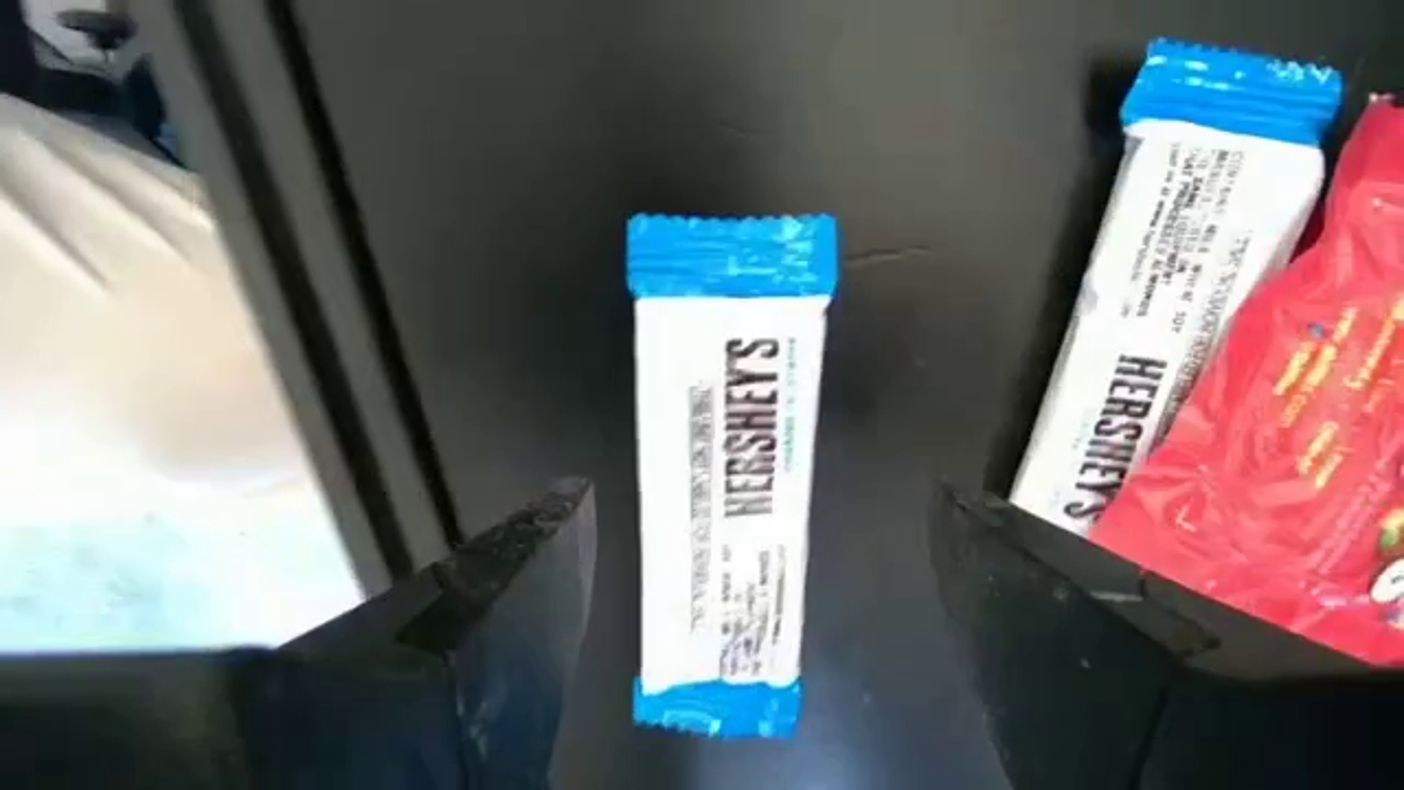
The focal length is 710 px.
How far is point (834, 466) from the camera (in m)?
0.134
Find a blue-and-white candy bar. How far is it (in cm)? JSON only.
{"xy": [729, 466], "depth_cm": 11.3}
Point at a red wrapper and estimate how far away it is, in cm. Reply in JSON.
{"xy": [1295, 439], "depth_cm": 11.7}
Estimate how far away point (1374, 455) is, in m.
0.115
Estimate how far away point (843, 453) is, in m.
0.134
